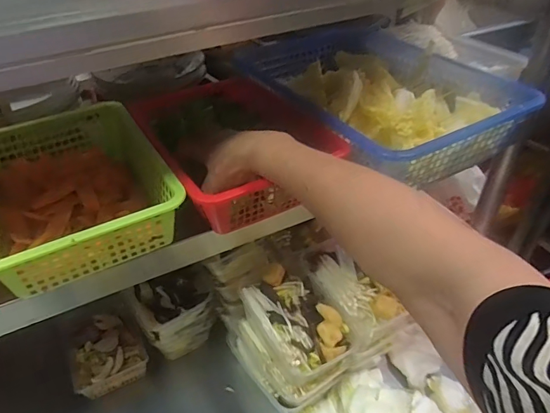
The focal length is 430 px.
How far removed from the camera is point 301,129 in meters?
0.55

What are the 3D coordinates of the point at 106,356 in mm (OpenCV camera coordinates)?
(-270, 240, 668)

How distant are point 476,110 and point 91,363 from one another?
2.217 ft

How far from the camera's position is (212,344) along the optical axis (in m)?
0.76

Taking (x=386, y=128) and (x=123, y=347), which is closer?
(x=386, y=128)

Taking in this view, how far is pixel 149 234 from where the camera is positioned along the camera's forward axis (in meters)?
0.43

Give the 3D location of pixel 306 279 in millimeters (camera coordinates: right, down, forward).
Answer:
(47, 112, 655)

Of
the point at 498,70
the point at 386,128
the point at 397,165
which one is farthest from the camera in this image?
the point at 498,70

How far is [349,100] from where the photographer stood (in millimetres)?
522

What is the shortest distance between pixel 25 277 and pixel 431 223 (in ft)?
1.16

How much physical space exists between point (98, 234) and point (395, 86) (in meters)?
0.41

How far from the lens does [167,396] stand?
0.68 m

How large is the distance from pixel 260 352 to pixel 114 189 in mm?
315

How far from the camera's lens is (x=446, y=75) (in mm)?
650

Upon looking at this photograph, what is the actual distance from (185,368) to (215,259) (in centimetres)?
23.1

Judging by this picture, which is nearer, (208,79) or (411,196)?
(411,196)

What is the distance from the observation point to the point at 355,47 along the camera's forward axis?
80.9 centimetres

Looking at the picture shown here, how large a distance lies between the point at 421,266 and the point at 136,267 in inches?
25.90

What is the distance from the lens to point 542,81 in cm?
71.2

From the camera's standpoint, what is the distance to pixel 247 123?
1.972ft

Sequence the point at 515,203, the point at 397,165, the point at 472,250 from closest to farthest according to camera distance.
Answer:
1. the point at 472,250
2. the point at 397,165
3. the point at 515,203

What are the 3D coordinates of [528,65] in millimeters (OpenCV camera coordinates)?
(393, -219, 688)

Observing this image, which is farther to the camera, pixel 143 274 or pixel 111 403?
pixel 143 274
